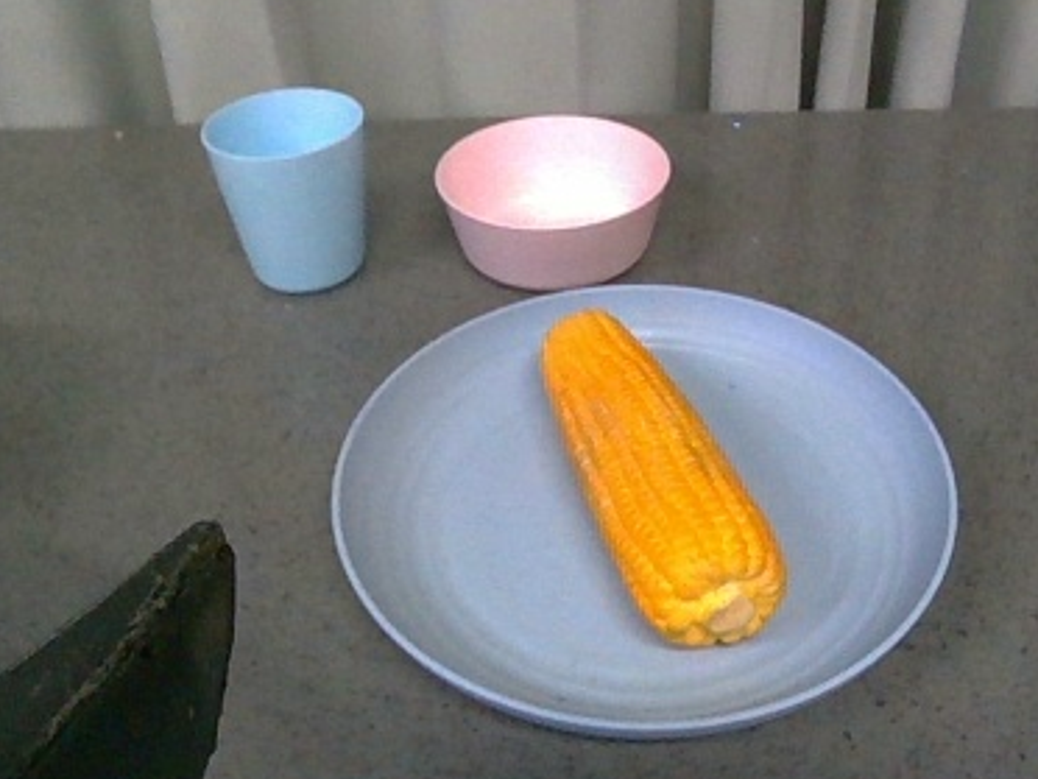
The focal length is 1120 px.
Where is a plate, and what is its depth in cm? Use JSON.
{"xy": [470, 548], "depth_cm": 40.1}
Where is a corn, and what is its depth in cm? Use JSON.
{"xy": [693, 548], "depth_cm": 34.7}
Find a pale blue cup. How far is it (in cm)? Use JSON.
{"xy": [272, 129], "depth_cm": 55.7}
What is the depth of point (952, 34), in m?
0.690
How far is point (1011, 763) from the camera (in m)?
0.333
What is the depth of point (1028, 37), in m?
0.712
